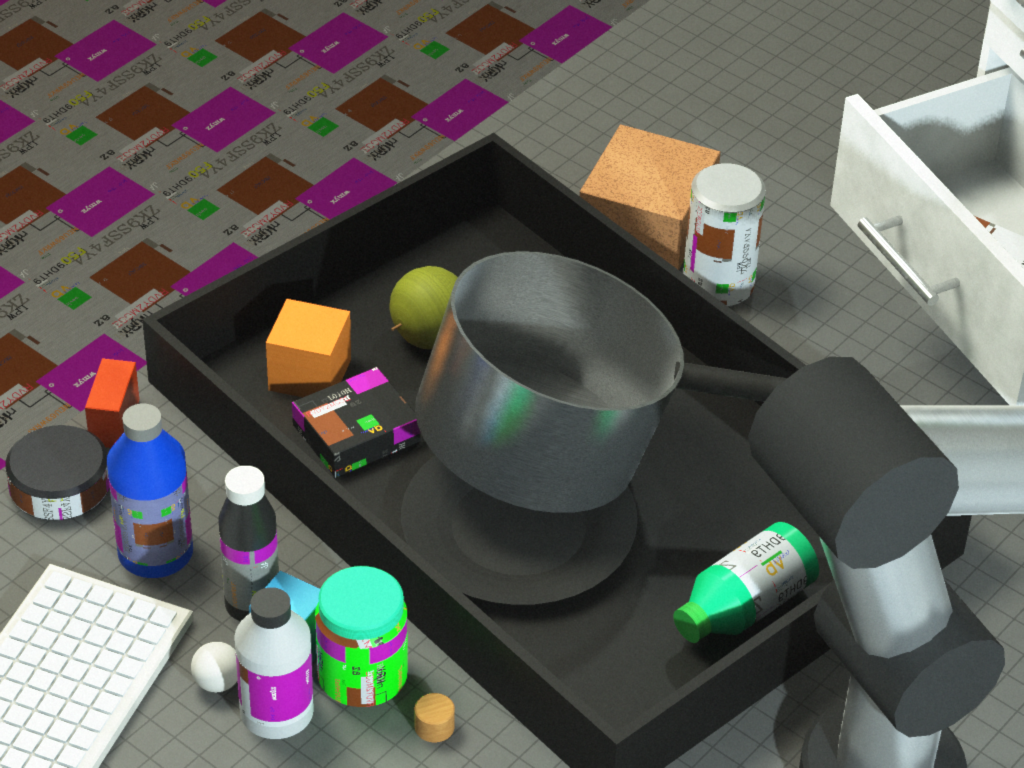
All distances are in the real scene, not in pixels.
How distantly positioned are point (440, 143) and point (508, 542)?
1.403 metres

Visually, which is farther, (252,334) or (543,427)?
(252,334)

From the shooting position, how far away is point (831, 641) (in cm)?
192.8

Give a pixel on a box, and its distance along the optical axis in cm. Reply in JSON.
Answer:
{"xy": [111, 399], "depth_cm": 225.5}

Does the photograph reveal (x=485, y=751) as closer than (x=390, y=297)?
Yes

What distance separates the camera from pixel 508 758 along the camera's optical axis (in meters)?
2.053

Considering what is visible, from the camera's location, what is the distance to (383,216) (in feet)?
7.947

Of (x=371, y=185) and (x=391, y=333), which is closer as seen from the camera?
(x=391, y=333)

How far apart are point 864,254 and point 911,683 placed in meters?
0.711

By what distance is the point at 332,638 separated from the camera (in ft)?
6.669

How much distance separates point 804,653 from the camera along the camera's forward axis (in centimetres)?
210.9

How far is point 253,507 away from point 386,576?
11.7cm

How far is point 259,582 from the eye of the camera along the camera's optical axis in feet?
6.928

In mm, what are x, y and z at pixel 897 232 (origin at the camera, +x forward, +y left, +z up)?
(2218, -321, 126)

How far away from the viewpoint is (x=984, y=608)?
217.4 centimetres

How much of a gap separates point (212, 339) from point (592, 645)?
1.536 ft

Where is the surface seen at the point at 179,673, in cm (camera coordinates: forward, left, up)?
(210.4, 26.3, -22.9)

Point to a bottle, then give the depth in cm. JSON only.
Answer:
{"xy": [149, 496], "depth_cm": 210.8}

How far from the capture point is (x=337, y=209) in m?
3.429
